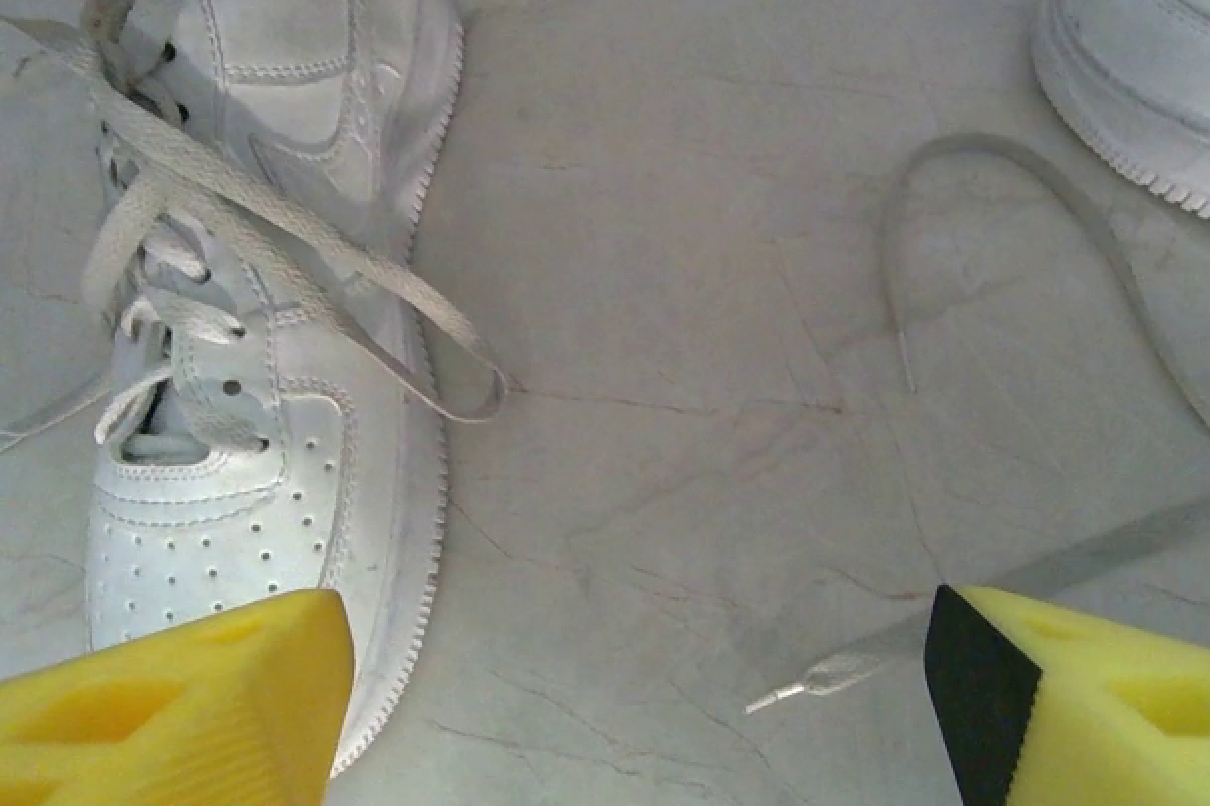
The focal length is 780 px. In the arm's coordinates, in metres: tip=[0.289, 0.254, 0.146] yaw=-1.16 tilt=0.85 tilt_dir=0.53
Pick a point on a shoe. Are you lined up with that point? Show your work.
Shoe: at (1151, 44)
Where the gripper would land if it went straight down: (707, 642)
Gap right in the image ≈ 0.130 m
Gap up in the image ≈ 0.149 m
Image right, in the arm's axes = (cos(yaw), sin(yaw)) = (cos(-1.16), sin(-1.16)) = (0.399, -0.917)
Image up, in the arm's axes = (-sin(yaw), cos(yaw)) = (0.917, 0.399)
Move = gap right × image right + gap up × image up = 0.130 × (0.399, -0.917) + 0.149 × (0.917, 0.399) = (0.189, -0.060) m
Goal = tip + move = (0.289, 0.254) + (0.189, -0.060) = (0.478, 0.194) m
Length of the move = √(0.189² + (-0.060)²) = 0.198 m
Lined up (within 0.02 m)? 0.198 ≥ 0.02, so no
